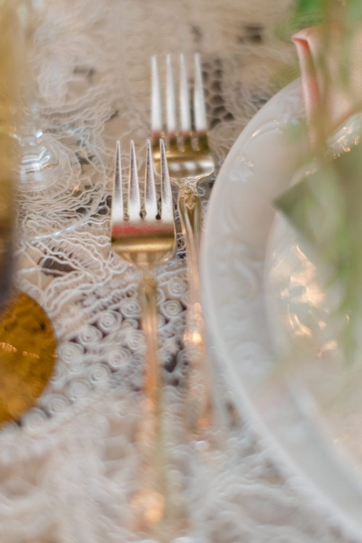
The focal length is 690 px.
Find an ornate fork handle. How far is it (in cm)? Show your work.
Pixel: (195, 307)
Opposite edges: (186, 178), (201, 426)
Apparent span = √((201 - 186)² + (426 - 178)²) = 248 px
Actual span ≈ 9.1 cm
Distance from the camera = focal length · actual span / apparent span = 690 · 9.1 / 248 = 25.3 cm
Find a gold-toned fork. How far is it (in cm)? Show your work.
Pixel: (146, 254)
Opposite edges: (133, 145), (162, 542)
Apparent span = √((162 - 133)² + (542 - 145)²) = 398 px
Actual span ≈ 14.3 cm
Distance from the camera = focal length · actual span / apparent span = 690 · 14.3 / 398 = 24.8 cm
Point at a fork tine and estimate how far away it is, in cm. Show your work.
Pixel: (155, 103)
Opposite edges: (154, 54), (157, 140)
Apparent span = √((157 - 154)² + (140 - 54)²) = 86 px
Actual span ≈ 3.7 cm
Distance from the camera = focal length · actual span / apparent span = 690 · 3.7 / 86 = 29.7 cm
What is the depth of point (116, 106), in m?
0.31
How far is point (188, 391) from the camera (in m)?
0.24
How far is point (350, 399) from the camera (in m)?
0.21
